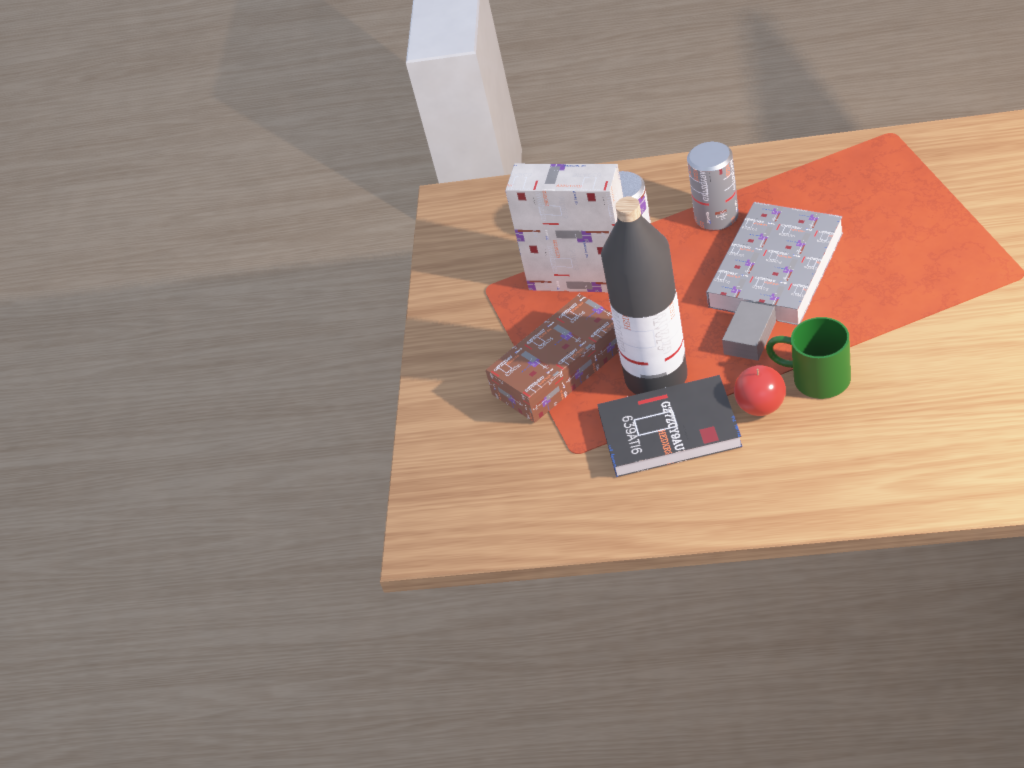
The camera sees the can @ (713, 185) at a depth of 2.32 meters.
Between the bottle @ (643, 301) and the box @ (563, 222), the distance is 0.26 meters.
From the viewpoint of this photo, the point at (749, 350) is 2.18 meters away.
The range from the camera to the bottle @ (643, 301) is 2.05 meters.
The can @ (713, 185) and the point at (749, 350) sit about 0.28 meters from each other.
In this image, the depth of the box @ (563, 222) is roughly 2.25 meters.
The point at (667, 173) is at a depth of 2.50 meters.
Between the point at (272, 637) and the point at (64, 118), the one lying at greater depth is the point at (64, 118).
